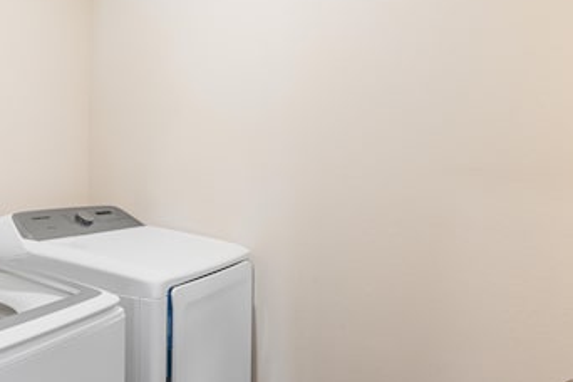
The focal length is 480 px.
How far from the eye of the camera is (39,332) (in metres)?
0.86

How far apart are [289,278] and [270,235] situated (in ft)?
0.57

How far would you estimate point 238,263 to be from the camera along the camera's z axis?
1.74 m

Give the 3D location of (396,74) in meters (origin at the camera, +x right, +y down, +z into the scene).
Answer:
(0.35, -0.39, 1.72)

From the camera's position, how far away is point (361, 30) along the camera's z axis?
5.73 ft

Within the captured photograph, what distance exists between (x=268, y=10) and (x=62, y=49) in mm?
921

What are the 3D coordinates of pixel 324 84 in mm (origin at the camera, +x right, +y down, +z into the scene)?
(124, -386, 1796)

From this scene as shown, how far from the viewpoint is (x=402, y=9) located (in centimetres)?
170

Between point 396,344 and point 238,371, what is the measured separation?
545mm

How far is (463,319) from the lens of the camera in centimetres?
169

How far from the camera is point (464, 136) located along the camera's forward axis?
1665 millimetres

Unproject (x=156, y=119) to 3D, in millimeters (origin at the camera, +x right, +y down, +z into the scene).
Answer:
(-566, -310, 2023)

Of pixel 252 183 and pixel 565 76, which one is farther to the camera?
pixel 252 183

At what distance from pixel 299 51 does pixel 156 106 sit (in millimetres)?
652

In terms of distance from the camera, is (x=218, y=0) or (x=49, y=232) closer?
(x=49, y=232)

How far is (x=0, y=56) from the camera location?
166 cm

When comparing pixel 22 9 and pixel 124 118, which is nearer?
pixel 22 9

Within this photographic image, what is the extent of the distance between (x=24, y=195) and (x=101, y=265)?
28.9 inches

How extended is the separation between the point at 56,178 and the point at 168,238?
0.62 metres

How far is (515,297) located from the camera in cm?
164

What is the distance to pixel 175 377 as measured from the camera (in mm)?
1346
